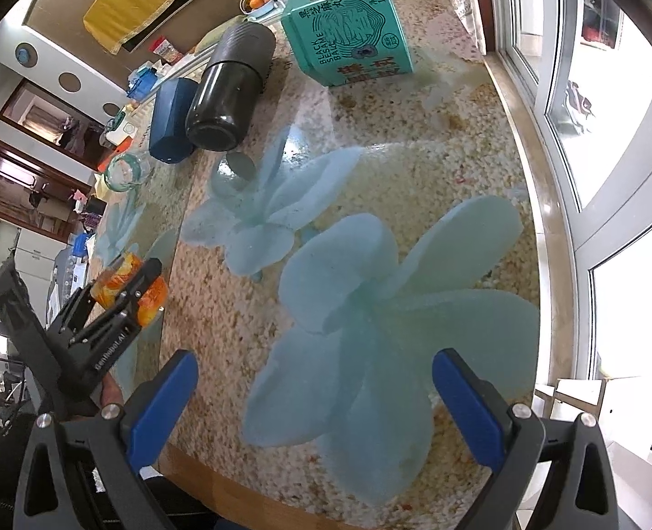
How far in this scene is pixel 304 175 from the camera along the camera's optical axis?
0.750 ft

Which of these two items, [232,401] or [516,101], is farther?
[516,101]

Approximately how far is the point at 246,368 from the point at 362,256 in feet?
0.404

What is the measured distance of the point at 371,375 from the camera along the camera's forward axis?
0.545ft

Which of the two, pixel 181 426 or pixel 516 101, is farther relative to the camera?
pixel 516 101

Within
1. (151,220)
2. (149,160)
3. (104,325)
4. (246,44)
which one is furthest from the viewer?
(149,160)

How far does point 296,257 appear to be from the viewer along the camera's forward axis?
0.690 ft

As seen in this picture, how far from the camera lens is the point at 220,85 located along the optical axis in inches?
8.94

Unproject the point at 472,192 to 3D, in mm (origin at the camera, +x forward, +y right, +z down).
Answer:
(168, 100, -49)

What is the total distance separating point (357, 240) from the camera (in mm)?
195

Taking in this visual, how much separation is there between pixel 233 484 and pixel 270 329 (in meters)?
0.150

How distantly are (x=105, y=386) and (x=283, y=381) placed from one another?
0.161 meters

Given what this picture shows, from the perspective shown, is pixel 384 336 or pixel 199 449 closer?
pixel 384 336

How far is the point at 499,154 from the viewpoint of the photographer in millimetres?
165

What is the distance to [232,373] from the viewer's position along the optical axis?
0.208m

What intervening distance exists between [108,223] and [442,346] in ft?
1.818

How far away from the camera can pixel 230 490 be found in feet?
0.586

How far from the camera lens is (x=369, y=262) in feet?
0.611

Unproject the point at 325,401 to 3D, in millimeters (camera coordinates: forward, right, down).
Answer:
(173, 0, 91)

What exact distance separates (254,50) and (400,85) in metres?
0.173

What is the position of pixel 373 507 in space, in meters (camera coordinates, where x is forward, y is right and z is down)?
(0.136, 0.034, 0.165)

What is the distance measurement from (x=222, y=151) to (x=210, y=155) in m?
0.036

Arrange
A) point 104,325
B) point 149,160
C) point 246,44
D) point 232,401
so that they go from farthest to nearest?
point 149,160 → point 246,44 → point 232,401 → point 104,325
